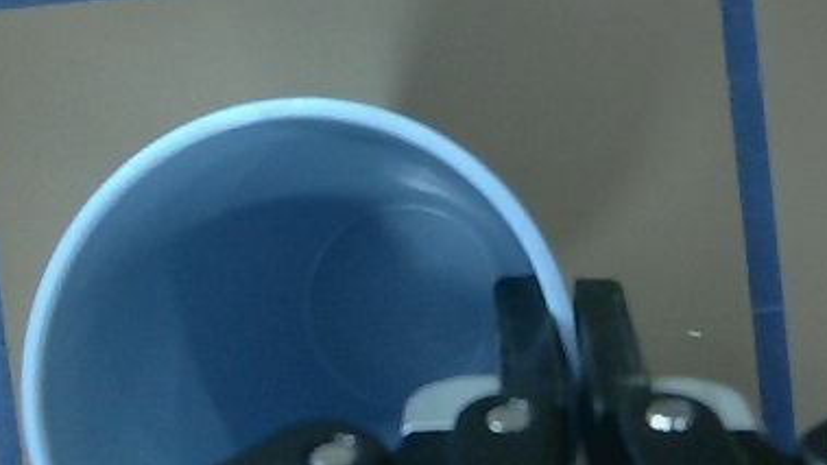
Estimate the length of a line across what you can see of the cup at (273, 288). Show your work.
Real size ≈ 8.3 cm
Opposite edges: (22, 367), (524, 210)
Size in pixels = √((524 − 22)² + (367 − 210)²) = 526 px
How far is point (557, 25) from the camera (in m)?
0.302
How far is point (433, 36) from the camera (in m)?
0.304
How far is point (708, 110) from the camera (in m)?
0.301
